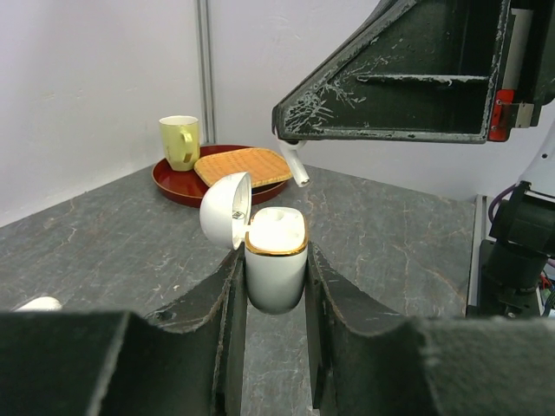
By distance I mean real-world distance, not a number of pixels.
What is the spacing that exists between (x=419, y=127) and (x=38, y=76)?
68.7 centimetres

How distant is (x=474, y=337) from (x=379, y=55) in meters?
0.123

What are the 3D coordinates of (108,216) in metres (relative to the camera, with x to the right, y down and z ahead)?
(-0.313, 0.013, 0.609)

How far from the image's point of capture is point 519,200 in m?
0.407

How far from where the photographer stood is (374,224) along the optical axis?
24.30 inches

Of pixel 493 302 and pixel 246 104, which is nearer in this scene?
pixel 493 302

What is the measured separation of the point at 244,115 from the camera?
36.93 inches

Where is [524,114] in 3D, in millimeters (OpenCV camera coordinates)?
(91, -36, 127)

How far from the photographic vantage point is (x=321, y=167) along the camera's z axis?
87.9cm

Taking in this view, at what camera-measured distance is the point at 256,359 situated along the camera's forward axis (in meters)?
0.366

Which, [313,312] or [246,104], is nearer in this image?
[313,312]

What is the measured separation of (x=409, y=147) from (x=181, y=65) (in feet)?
1.958

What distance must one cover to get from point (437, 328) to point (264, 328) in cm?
39.4

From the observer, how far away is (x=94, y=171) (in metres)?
0.727

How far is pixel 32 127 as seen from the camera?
23.61 inches

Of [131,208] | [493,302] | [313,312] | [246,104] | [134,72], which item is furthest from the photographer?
[246,104]

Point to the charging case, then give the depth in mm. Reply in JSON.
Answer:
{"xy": [276, 260], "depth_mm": 112}

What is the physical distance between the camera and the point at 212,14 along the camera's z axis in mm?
857
